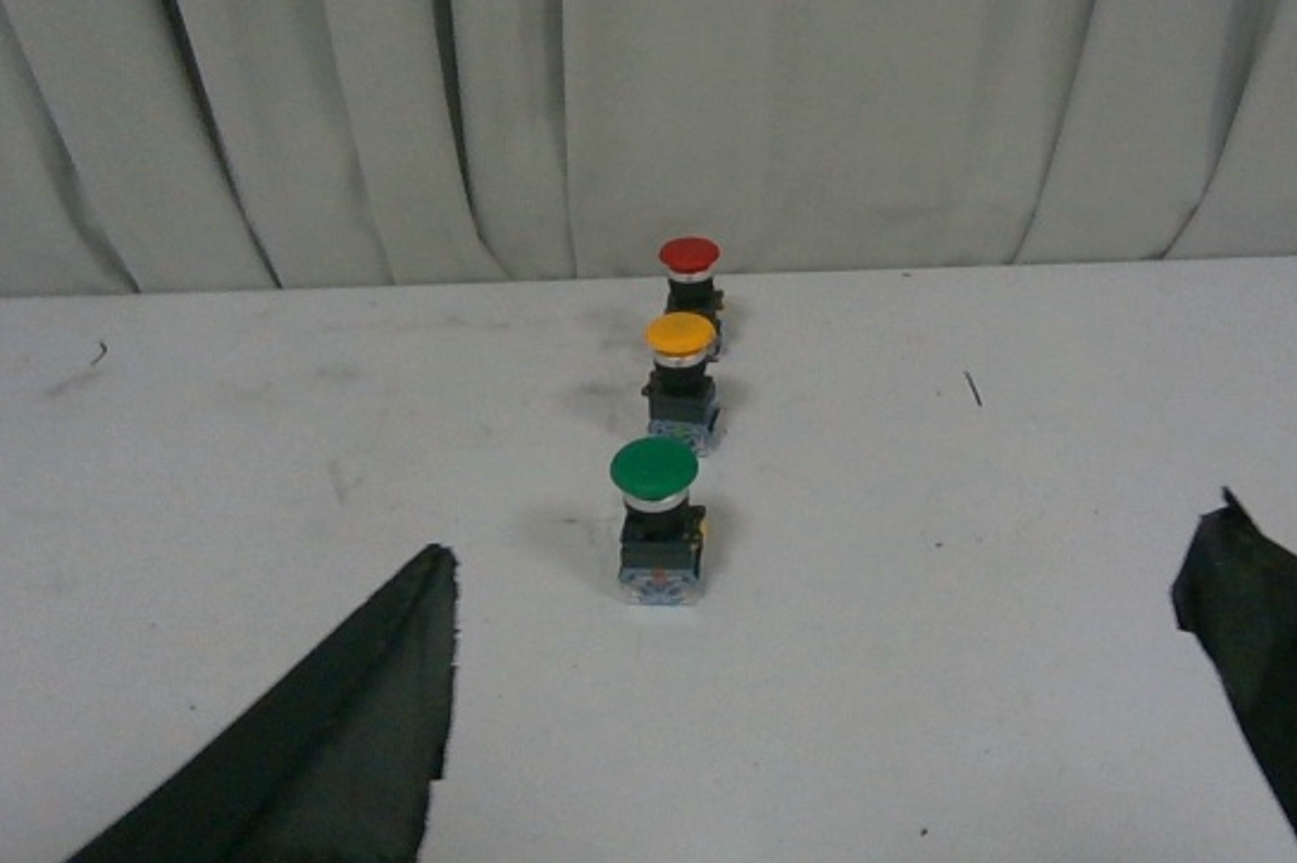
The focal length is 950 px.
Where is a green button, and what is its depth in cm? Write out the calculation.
Position in the image: (652, 468)
Edges: (611, 468), (697, 468)
Size in the image = 697 − 611 = 86 px
Real size ≈ 3.6 cm
Depth = focal length × real size ÷ size in the image = 950 × 3.6 ÷ 86 = 39.8 cm
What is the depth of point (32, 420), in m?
0.574
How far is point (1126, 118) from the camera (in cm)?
63.6
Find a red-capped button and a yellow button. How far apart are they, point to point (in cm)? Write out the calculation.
Red-capped button: at (690, 253), depth ≈ 58.0 cm
Yellow button: at (678, 334), depth ≈ 50.0 cm
Offset in the image plane ≈ 5.0 cm
Depth offset = 58.0 − 50.0 = 8.0 cm
Straight-line distance = √(offset in the image plane² + depth offset²) = √(5.0² + 8.0²) = 9.4 cm
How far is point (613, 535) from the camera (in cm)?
47.6
